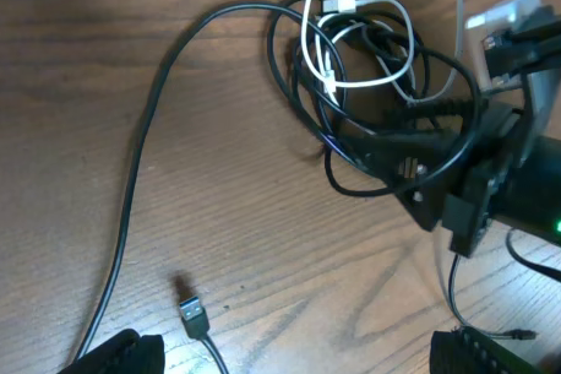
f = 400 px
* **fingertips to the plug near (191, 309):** 18.0cm
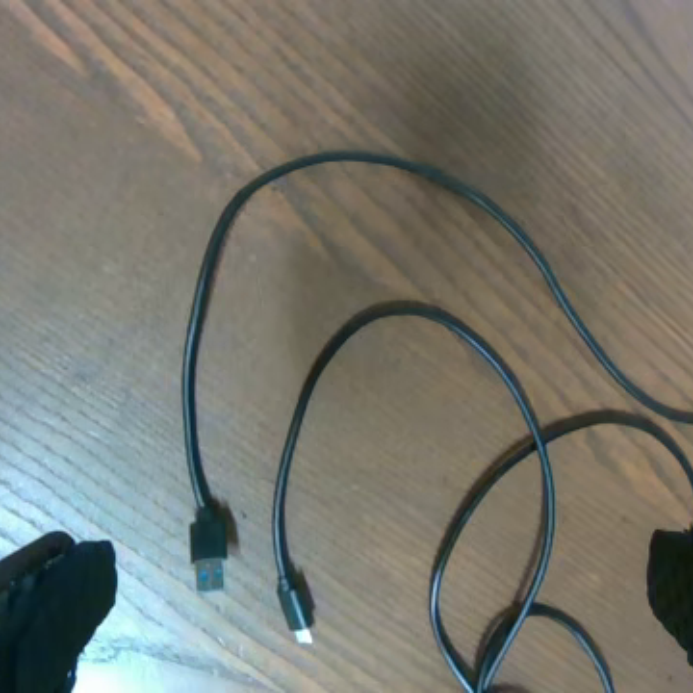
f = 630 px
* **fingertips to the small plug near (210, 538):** 20.8cm
